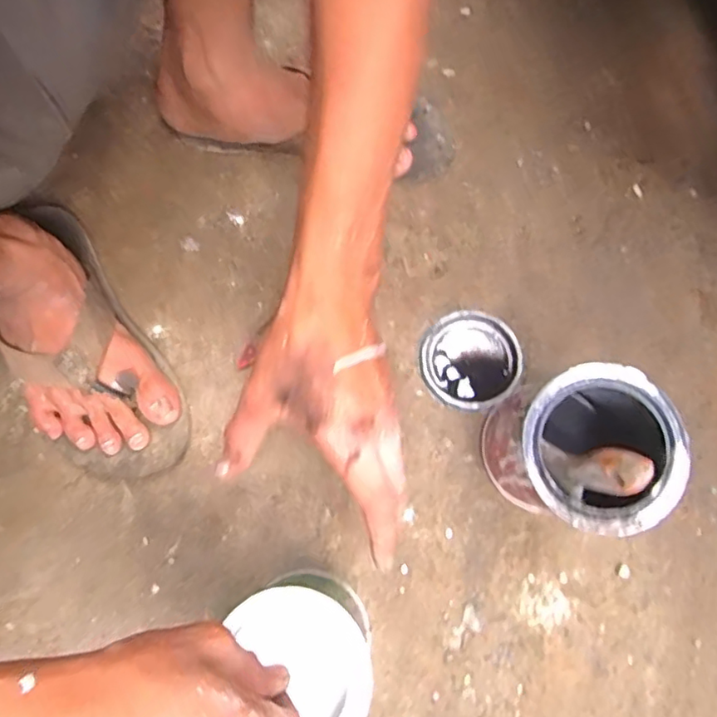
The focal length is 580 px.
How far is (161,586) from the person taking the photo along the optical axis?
0.482m

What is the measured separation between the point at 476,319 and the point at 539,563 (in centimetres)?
21.2

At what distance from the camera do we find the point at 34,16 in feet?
1.211

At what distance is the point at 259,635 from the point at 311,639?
0.032 metres

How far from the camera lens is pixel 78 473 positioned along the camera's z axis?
1.660 feet

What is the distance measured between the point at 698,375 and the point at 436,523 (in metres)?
0.264

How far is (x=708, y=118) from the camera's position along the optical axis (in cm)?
59.0

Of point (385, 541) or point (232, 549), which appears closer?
point (385, 541)

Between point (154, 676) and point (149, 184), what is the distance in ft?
1.543

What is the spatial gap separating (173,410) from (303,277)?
22.8cm

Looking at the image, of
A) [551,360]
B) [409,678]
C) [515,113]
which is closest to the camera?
[409,678]

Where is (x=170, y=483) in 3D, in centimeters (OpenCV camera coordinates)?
(-16.4, 10.8, 50.3)

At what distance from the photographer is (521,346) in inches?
20.64

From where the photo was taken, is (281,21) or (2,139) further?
(281,21)

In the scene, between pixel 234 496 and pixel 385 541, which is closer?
pixel 385 541

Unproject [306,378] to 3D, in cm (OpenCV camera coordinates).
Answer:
(-3.0, 1.1, 32.9)

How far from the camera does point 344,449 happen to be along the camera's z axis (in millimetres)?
325

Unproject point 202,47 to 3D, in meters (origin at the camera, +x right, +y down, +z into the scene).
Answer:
(-0.129, -0.256, 0.464)

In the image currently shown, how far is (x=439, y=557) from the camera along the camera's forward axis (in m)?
0.484

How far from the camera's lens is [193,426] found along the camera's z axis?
0.513 m

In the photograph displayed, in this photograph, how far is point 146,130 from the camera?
1.949 feet

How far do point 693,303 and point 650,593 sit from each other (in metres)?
0.258

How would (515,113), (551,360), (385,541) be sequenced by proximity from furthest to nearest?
(515,113)
(551,360)
(385,541)
